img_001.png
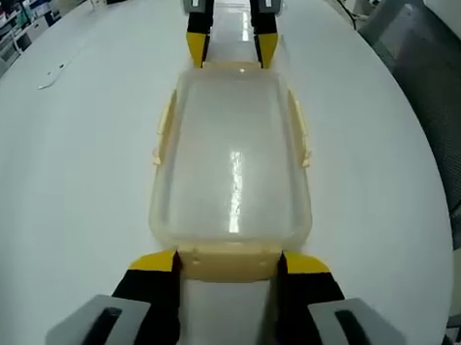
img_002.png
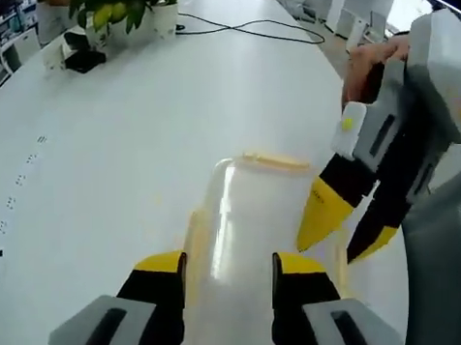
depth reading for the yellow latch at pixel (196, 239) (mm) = 198
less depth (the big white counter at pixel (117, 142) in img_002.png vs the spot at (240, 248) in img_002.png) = spot at (240, 248) in img_002.png
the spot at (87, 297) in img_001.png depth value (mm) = 108
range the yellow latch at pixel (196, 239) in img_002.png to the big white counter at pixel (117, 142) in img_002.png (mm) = 172
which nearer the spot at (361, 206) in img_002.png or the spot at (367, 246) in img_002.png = spot at (367, 246) in img_002.png
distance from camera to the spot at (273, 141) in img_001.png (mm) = 155
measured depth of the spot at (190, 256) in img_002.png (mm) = 188
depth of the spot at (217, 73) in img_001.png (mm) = 187
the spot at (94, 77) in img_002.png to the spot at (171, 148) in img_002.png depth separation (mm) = 84
